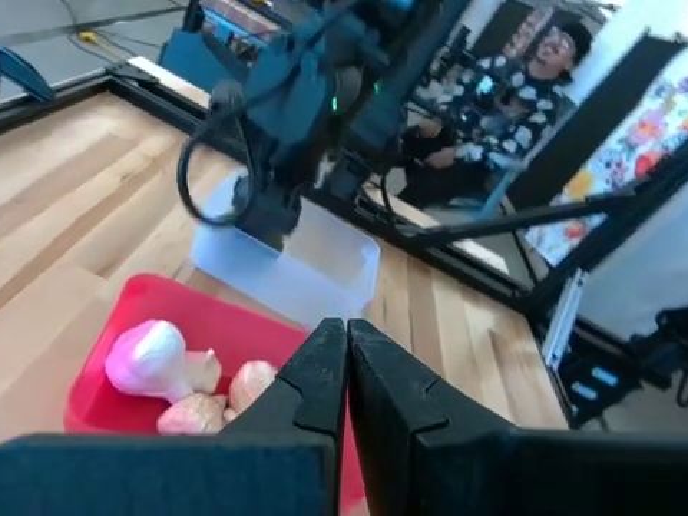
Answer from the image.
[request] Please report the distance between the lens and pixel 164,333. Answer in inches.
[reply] about 12.1 inches
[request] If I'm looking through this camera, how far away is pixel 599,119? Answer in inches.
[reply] about 143.5 inches
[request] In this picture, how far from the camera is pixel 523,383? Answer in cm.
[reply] about 60.7 centimetres
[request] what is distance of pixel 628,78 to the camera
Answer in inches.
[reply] about 139.8 inches
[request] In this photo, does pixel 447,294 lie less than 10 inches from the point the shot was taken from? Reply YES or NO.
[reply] NO
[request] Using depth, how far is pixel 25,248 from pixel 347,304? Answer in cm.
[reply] about 28.3 centimetres
